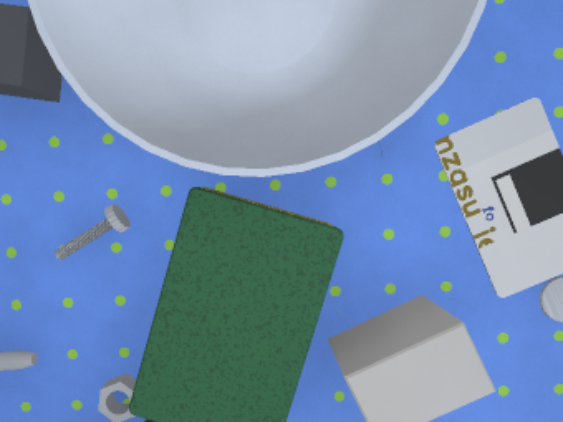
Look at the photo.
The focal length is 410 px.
[request] Estimate depth: the bowl at (257,19).
[reply] 198 mm
[request] Can you tell how far the spot at (522,374) is from the camera?
[reply] 218 mm
[request] Is the gap between the camera and the sponge at (235,316) smaller than 78 mm? Return a boolean.
[reply] false
[request] Where along the depth axis is the bolt at (113,220), counting from the camera?
[reply] 189 mm
